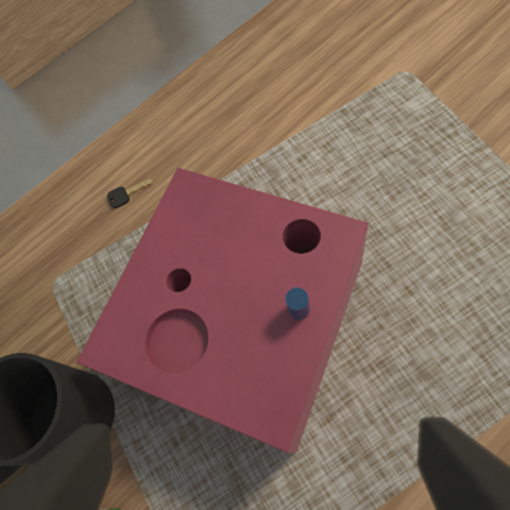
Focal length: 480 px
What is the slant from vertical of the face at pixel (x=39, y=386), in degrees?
1
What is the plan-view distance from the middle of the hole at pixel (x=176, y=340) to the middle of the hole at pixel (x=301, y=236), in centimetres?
10.5
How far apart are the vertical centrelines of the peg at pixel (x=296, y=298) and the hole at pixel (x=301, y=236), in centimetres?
5.1
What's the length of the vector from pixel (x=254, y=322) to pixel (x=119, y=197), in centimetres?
21.0
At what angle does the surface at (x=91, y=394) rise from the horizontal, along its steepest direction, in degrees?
90
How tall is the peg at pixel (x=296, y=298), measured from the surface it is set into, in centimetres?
2.3
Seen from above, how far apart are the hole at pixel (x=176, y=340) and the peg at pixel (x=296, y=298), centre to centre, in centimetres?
8.0
